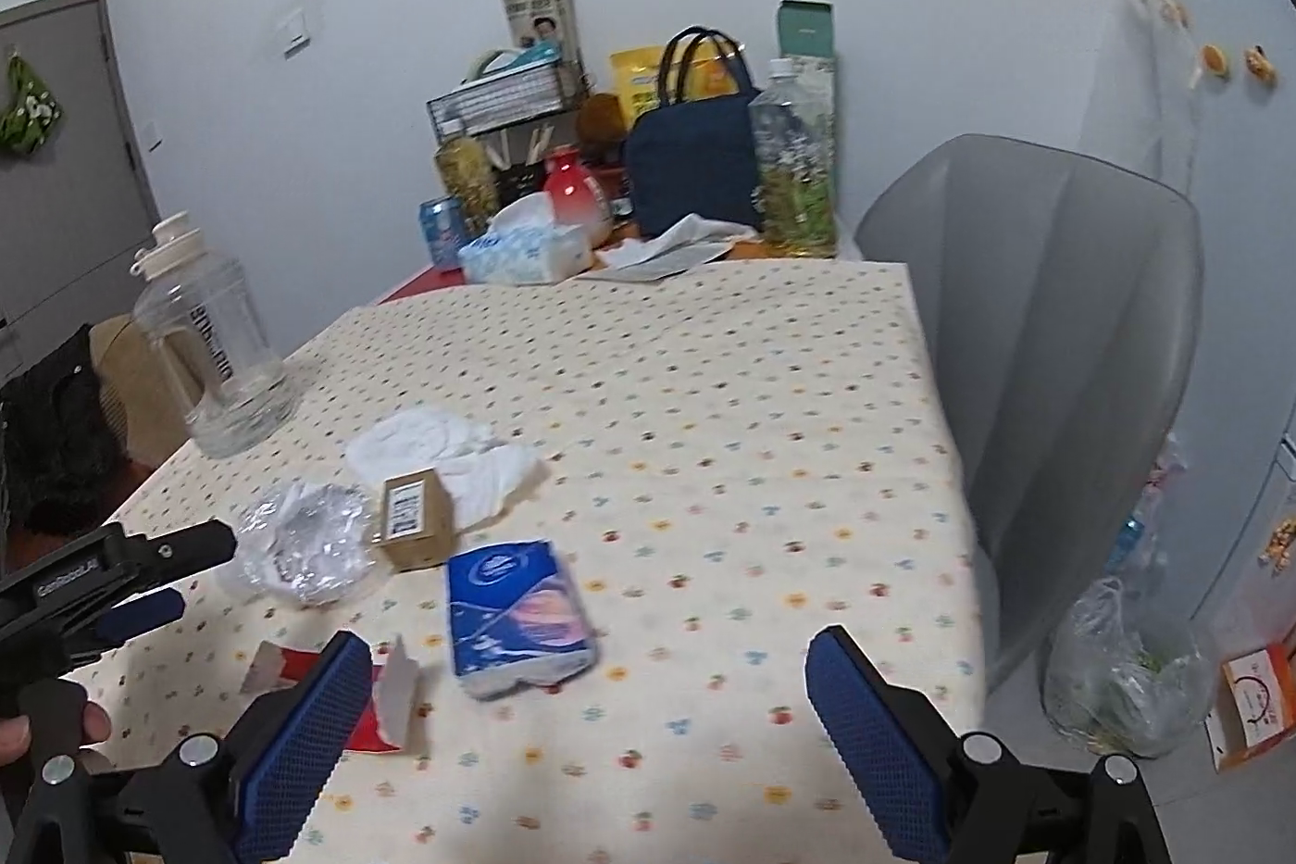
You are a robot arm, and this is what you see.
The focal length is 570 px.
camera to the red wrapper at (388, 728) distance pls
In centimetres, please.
Roughly 19.1 cm from the viewpoint.
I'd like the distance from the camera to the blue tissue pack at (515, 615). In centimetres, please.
Somewhere near 22.2 cm.
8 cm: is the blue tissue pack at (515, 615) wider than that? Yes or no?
no
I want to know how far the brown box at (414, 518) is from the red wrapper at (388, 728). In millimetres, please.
Around 114 mm.
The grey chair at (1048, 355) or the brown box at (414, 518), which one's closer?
Closer: the brown box
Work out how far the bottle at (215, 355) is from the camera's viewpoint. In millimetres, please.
Depth: 421 mm.
